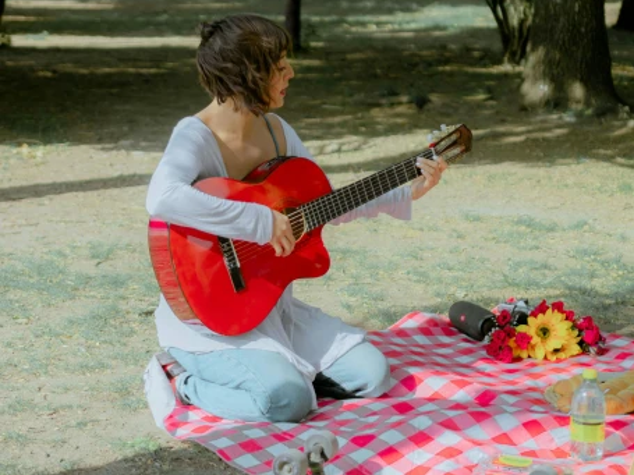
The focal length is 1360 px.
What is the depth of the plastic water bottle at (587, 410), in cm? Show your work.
Edge pixels: (587, 369), (587, 462)
Physical size ≈ 31.0 cm
Size in the image = 462 − 369 = 93 px
Depth = focal length × physical size / size in the image = 1360 × 31.0 / 93 = 453.3 cm
